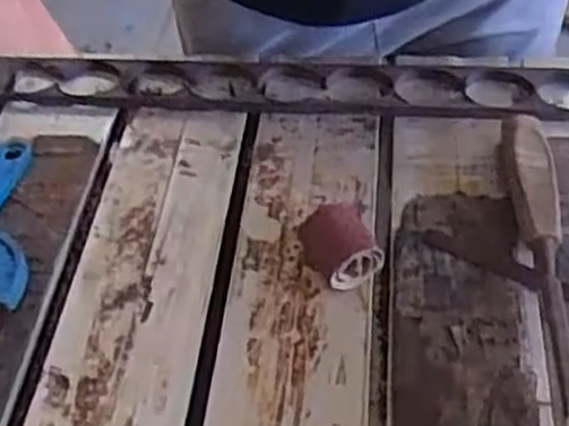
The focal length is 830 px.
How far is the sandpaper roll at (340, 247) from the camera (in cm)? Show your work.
Edge pixels: (316, 209), (361, 284)
Physical size ≈ 5.5 cm
Size in the image = √((361 − 316)² + (284 − 209)²) = 87 px
Depth = focal length × physical size ÷ size in the image = 830 × 5.5 ÷ 87 = 52.5 cm
